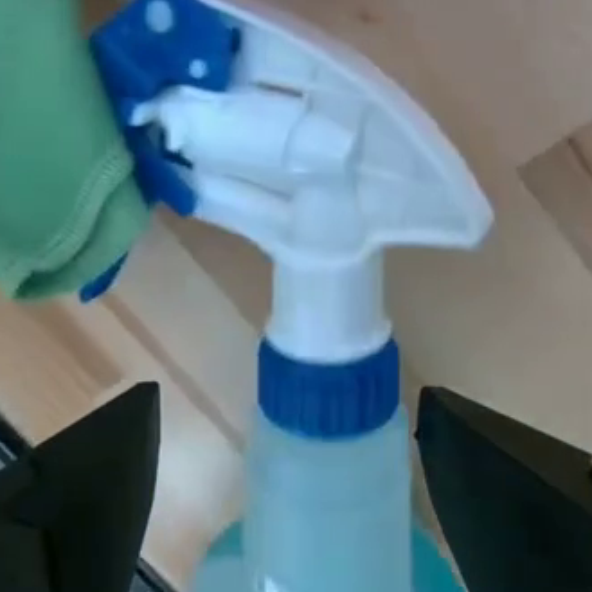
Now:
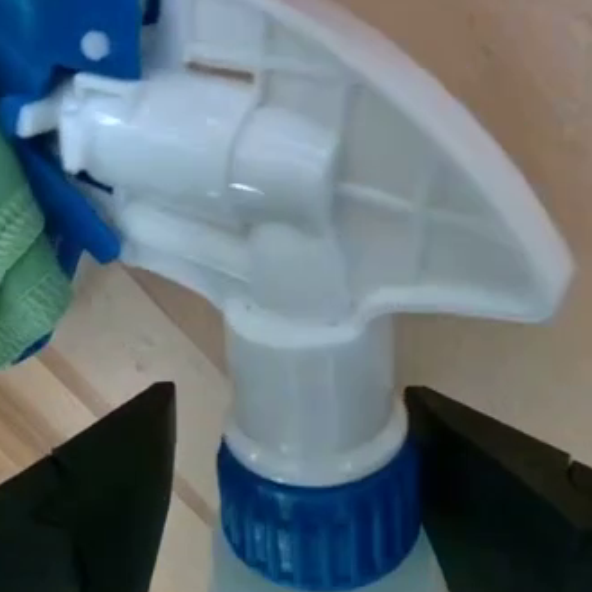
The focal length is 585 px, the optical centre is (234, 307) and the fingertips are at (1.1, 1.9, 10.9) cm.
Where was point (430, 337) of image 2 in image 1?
[403, 280]
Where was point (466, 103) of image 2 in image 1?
[432, 116]
